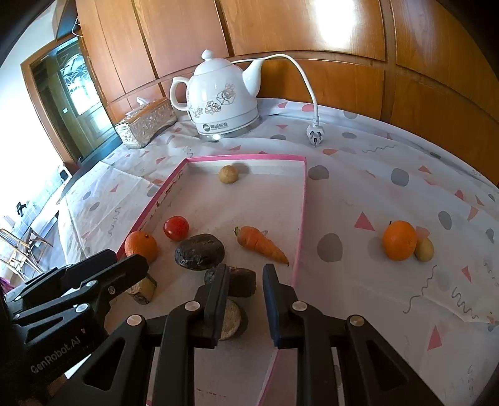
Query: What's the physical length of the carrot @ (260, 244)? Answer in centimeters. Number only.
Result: 5.2
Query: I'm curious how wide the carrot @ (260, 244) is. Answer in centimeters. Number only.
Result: 1.8
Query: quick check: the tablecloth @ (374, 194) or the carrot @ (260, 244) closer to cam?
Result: carrot
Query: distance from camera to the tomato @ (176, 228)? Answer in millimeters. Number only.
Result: 202
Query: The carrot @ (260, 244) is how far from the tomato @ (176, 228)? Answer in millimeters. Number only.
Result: 94
